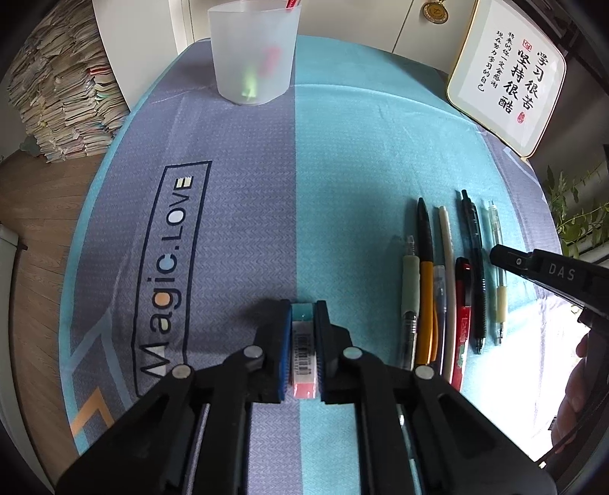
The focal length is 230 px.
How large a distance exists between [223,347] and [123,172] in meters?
0.163

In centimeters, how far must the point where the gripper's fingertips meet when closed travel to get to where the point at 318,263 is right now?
2.9

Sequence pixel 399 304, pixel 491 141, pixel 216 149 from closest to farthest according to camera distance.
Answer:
pixel 399 304 → pixel 216 149 → pixel 491 141

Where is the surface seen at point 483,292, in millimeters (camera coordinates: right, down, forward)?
(139, 34, 142)

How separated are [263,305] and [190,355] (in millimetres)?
54

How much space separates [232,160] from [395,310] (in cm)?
15.4

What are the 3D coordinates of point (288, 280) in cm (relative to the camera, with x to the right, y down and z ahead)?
(-1.0, 1.8, 13.5)

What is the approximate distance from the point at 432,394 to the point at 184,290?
0.436ft

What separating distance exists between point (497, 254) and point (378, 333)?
0.413ft

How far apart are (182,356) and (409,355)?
134 millimetres

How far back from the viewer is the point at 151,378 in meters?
0.100

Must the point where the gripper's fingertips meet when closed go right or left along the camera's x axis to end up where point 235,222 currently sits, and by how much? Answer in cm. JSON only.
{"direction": "left", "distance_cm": 4.4}

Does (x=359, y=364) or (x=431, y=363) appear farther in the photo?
(x=431, y=363)

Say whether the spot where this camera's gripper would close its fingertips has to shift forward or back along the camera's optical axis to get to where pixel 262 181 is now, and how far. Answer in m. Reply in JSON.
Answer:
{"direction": "forward", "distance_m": 0.025}

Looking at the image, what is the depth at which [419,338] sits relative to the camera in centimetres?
12.5

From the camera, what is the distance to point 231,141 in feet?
0.541

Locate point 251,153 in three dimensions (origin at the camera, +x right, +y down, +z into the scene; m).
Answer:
(-0.041, -0.072, 0.163)

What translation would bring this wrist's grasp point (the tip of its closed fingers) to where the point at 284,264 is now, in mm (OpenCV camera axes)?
(-13, -25, 7)

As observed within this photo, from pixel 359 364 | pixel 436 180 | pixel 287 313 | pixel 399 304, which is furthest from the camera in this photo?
pixel 436 180

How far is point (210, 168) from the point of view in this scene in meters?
0.153

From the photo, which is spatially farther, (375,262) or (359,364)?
(375,262)

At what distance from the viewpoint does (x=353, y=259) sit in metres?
0.144

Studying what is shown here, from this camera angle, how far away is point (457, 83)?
0.698ft

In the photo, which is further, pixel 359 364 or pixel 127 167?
pixel 127 167

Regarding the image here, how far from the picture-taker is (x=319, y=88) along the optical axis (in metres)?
0.204

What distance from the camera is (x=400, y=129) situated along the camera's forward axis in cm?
19.7

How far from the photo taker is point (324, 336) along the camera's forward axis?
0.089 meters
